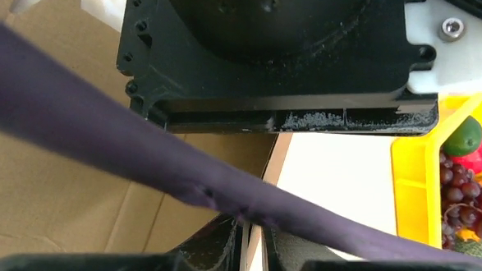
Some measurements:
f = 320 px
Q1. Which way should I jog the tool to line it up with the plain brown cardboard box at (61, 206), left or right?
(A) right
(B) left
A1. (B) left

